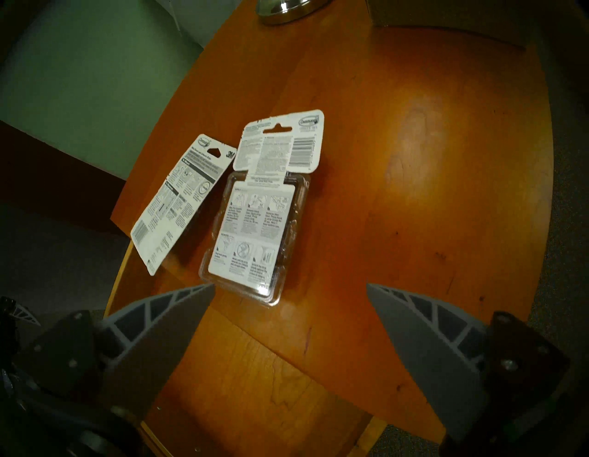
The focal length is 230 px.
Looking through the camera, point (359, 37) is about twenty-five centimetres away.
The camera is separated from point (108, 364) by five centimetres.
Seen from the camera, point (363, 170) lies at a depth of twenty centimetres.
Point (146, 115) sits sixty-seven centimetres from the camera.
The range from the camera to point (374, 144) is twenty centimetres.
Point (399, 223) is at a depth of eighteen centimetres.
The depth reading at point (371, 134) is twenty-one centimetres.
